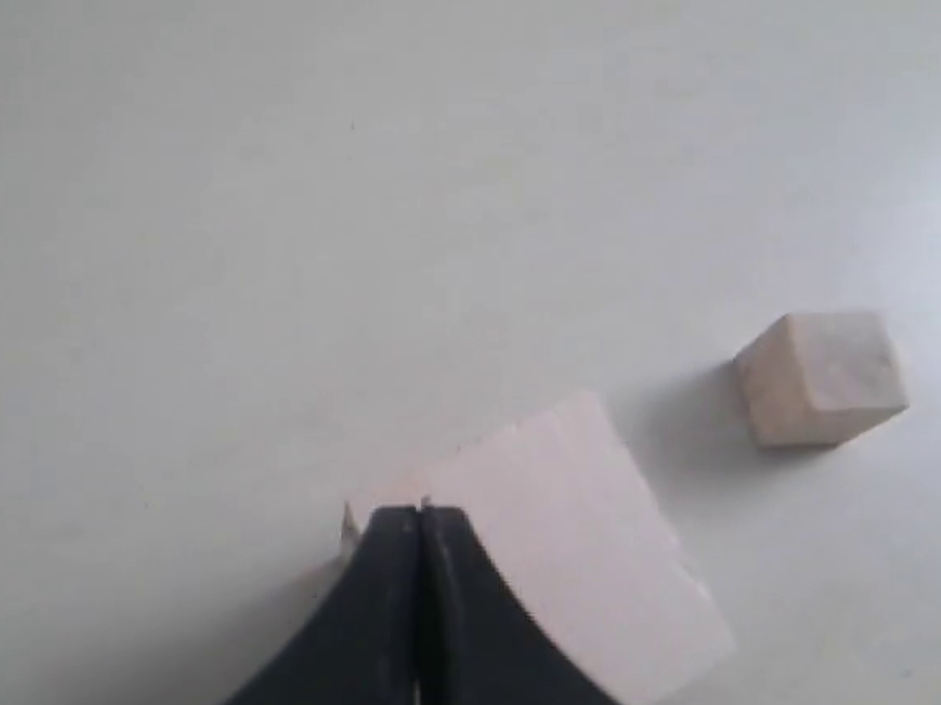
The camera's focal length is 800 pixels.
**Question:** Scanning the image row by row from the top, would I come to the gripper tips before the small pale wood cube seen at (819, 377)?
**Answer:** No

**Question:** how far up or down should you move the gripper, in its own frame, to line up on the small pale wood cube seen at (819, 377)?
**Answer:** 3.7 cm down

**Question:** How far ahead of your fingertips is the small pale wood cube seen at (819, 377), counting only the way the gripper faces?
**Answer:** 16.4 cm

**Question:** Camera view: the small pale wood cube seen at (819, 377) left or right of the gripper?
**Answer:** Right

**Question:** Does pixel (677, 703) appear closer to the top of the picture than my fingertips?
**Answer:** No

